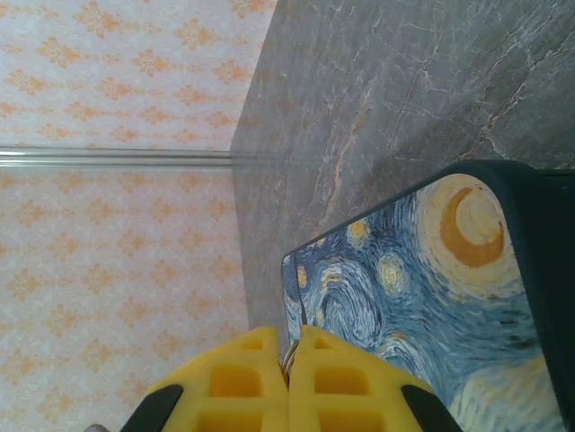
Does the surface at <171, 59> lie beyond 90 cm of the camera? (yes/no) No
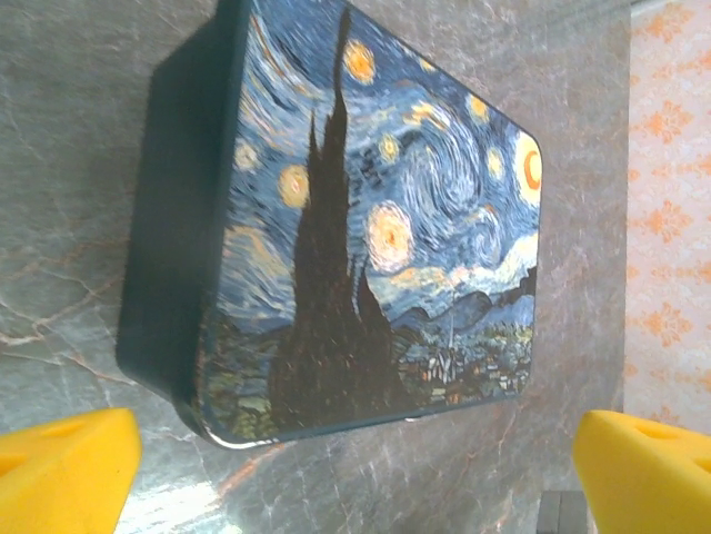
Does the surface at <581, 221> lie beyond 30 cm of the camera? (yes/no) Yes
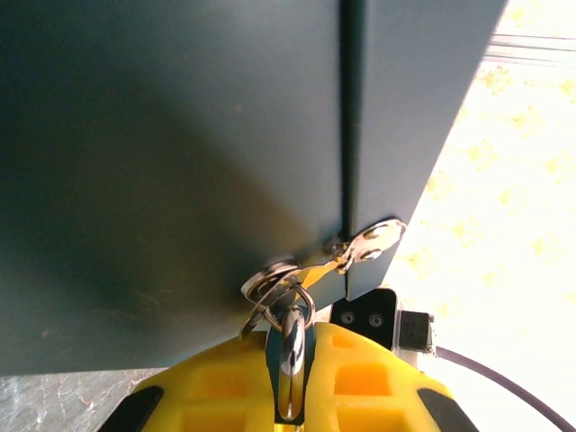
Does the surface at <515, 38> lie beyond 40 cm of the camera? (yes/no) Yes
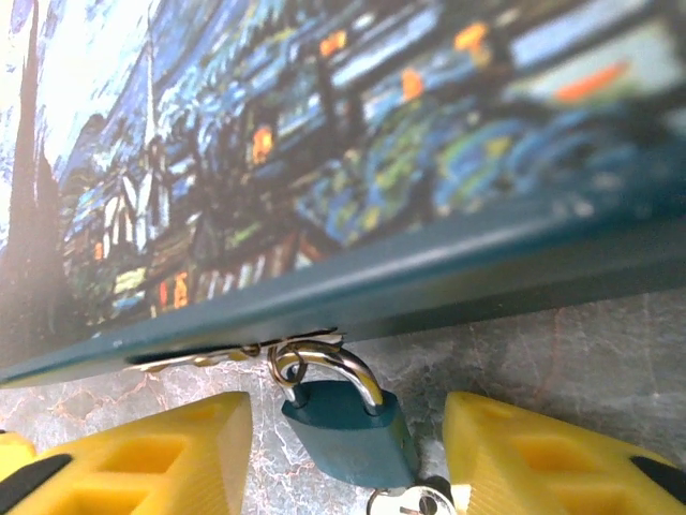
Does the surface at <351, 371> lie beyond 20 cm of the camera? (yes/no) No
